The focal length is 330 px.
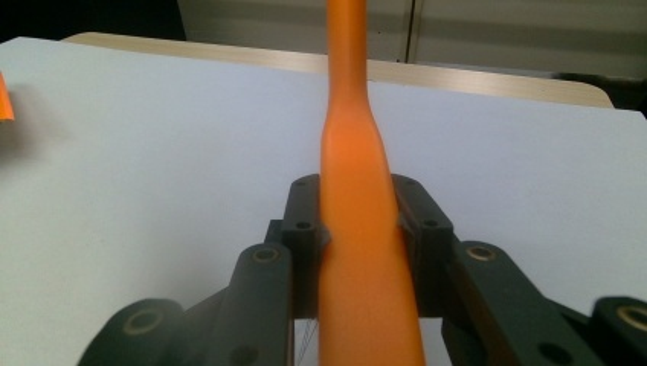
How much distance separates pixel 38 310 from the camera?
0.169 metres

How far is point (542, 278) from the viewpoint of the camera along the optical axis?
17.0 centimetres

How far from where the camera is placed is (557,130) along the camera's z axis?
26.5cm

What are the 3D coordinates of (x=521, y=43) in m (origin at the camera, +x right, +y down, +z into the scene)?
(0.723, -0.506, 1.200)

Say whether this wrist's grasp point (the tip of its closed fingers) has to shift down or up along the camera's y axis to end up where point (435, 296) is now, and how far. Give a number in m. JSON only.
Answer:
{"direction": "down", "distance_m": 0.021}

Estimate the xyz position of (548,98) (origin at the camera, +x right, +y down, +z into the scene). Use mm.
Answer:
(234, -87, 341)

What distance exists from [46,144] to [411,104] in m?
0.326

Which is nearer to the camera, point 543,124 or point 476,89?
point 543,124

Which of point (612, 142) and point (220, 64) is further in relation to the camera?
point (220, 64)

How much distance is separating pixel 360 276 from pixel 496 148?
218mm

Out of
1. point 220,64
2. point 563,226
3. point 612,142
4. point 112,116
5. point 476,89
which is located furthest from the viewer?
point 220,64

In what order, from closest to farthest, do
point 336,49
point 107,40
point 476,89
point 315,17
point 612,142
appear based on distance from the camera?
point 336,49 → point 612,142 → point 476,89 → point 107,40 → point 315,17

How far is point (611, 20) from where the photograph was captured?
3.483ft

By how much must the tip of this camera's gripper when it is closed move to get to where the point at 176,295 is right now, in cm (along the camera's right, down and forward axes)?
(-8.5, 5.2, 6.0)

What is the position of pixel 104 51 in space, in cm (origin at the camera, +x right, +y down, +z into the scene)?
(-30.1, -18.1, 45.4)

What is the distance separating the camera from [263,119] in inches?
11.74

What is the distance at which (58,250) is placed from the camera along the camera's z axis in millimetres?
198

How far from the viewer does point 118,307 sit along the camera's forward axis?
0.169 metres

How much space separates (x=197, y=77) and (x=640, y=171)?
40.5cm

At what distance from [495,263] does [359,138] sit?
0.238 ft

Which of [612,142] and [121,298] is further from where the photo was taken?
[612,142]

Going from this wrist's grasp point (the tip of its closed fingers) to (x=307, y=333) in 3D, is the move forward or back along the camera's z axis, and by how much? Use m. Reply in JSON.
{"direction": "forward", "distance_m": 0.034}

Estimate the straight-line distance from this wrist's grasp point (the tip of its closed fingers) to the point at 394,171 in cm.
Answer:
13.4

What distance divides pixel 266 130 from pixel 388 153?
0.348ft

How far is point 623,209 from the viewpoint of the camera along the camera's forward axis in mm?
202

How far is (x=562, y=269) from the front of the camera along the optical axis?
0.173 metres
